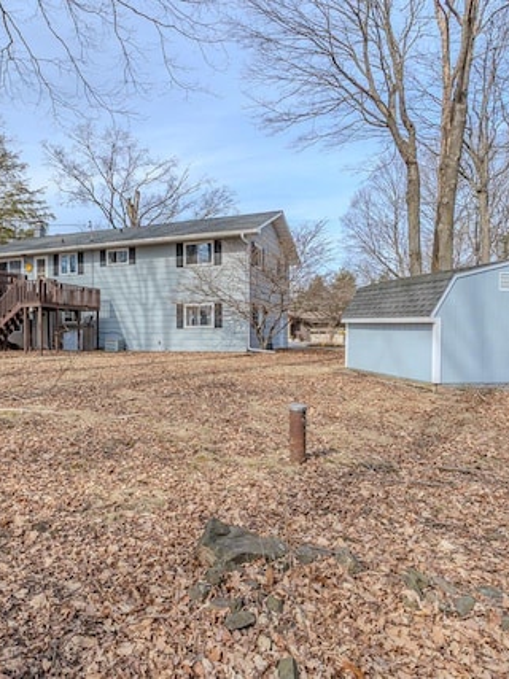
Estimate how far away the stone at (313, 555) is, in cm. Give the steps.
Edge pixels: (296, 559), (329, 550)
Physical size ≈ 20.7 cm
Size in the image = √((329 - 296)² + (559 - 550)²) = 34 px
Focal length ≈ 490 px
Distance = focal length × physical size / size in the image = 490 × 20.7 / 34 = 298.3 cm
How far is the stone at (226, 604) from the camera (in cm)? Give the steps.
Edge pixels: (210, 603), (242, 603)
Physical size ≈ 16.3 cm
Size in the image = 242 - 210 = 32 px
Distance = focal length × physical size / size in the image = 490 × 16.3 / 32 = 249.6 cm
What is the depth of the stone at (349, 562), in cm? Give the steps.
Edge pixels: (335, 549), (361, 572)
Physical size ≈ 20.4 cm
Size in the image = √((361 - 335)² + (572 - 549)²) = 35 px
Distance = focal length × physical size / size in the image = 490 × 20.4 / 35 = 285.6 cm
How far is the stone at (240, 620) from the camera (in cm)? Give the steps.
Edge pixels: (223, 622), (256, 618)
Physical size ≈ 15.9 cm
Size in the image = √((256 - 223)² + (622 - 618)²) = 33 px
Distance = focal length × physical size / size in the image = 490 × 15.9 / 33 = 236.1 cm
